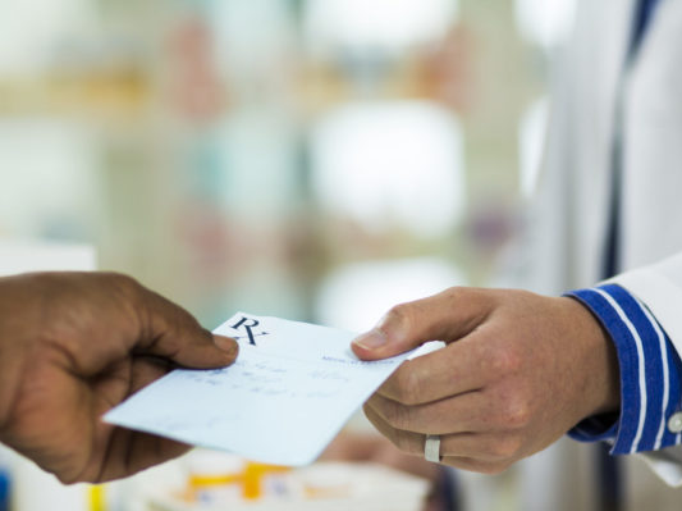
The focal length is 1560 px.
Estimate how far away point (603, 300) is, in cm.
69.9
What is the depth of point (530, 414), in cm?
65.5
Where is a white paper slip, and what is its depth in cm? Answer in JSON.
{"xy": [262, 392], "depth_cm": 61.5}
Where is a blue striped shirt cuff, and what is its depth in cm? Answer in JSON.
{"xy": [640, 378], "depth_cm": 68.8}
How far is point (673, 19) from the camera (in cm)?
96.5
